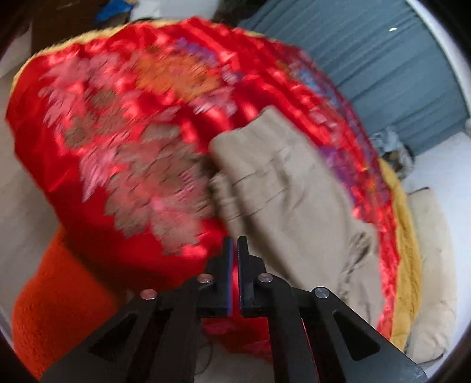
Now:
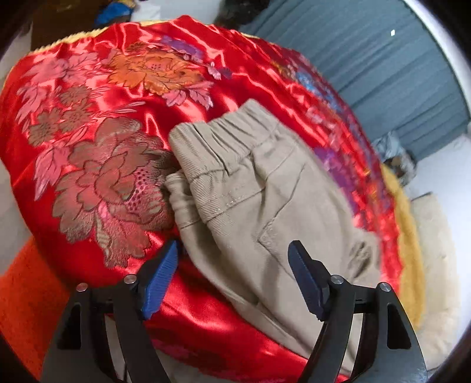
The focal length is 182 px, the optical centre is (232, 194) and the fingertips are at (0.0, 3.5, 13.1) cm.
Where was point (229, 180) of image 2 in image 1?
[261, 181]
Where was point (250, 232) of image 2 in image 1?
[278, 222]
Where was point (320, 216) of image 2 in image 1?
[326, 209]
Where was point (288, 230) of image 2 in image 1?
[304, 220]
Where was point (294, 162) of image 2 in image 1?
[305, 163]
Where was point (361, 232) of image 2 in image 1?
[360, 223]
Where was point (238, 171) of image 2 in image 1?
[267, 173]
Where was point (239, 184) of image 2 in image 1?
[268, 185]
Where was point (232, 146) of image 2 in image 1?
[260, 152]
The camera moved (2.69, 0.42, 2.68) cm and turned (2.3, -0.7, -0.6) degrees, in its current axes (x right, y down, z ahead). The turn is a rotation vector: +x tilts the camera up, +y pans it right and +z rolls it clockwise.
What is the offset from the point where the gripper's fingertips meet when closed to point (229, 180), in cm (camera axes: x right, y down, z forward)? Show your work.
Same point in image 1: (261, 181)
Lens distortion: small
With the camera's turn undone = (261, 181) rotated by (-2.3, 0.7, 0.6) degrees = (263, 189)
Shift in x = 263 - 229 = 34 px
Pixels from centre = 263 - 232 = 31 px
Depth = (focal length * move right - pixels from centre * move ahead) / shift = (182 * 2.69 - 31 * 2.68) / 34 = (489.58 - 83.08) / 34 = 406.5 / 34 = 12.0 cm
Right of the camera = (x - centre x) * depth / focal length = (229 - 232) * 12.0 / 182 = -0.2 cm
Down from the camera = (y - centre y) * depth / focal length = (180 - 194) * 12.0 / 182 = -0.9 cm
From the fingertips = (right, down, depth) - fingertips = (-0.2, -0.9, 12.0) - (0.0, 3.5, 13.1) = (-0.2, -4.4, -1.1) cm
Between the fingers? no
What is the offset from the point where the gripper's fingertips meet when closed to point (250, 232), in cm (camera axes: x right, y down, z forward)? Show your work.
Same point in image 1: (278, 222)
Lens distortion: small
With the camera's turn undone = (278, 222) rotated by (-2.3, 0.7, 0.6) degrees = (280, 230)
Shift in x = 280 - 250 = 30 px
Pixels from centre = 280 - 232 = 48 px
Depth = (focal length * move right - pixels from centre * move ahead) / shift = (182 * 2.69 - 48 * 2.68) / 30 = (489.58 - 128.64) / 30 = 360.94 / 30 = 12.0 cm
Right of the camera = (x - centre x) * depth / focal length = (250 - 232) * 12.0 / 182 = 1.2 cm
Down from the camera = (y - centre y) * depth / focal length = (232 - 194) * 12.0 / 182 = 2.5 cm
From the fingertips = (right, down, depth) - fingertips = (1.2, 2.5, 12.0) - (0.0, 3.5, 13.1) = (1.2, -1.0, -1.1) cm
Between the fingers? maybe
